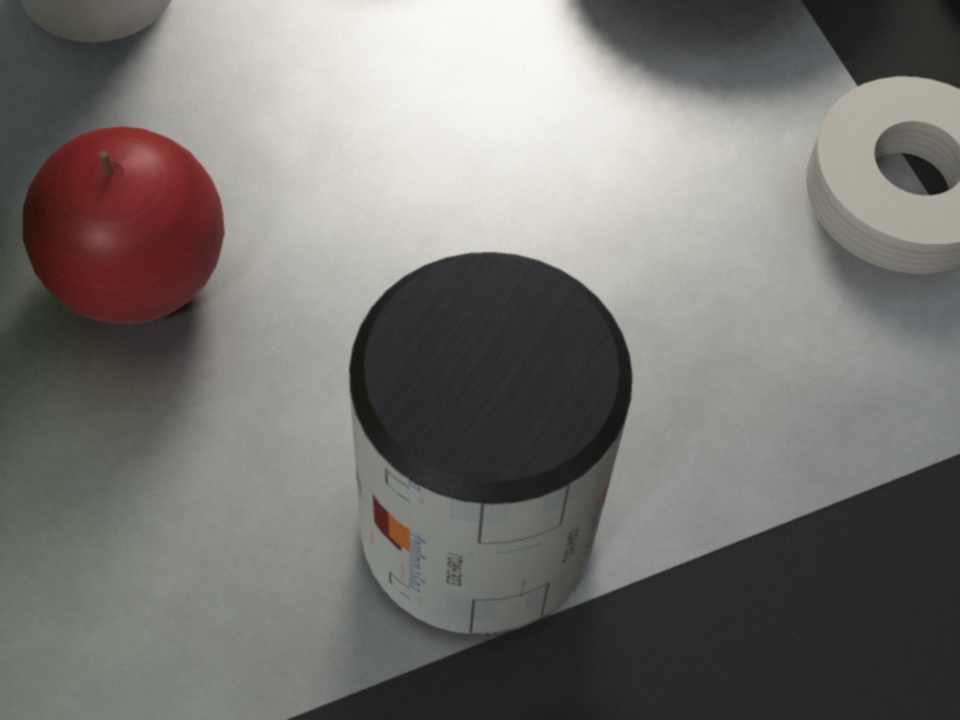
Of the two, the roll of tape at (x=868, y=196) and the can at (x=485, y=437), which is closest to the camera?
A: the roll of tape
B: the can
B
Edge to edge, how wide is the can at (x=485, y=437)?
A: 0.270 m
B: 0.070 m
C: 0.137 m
B
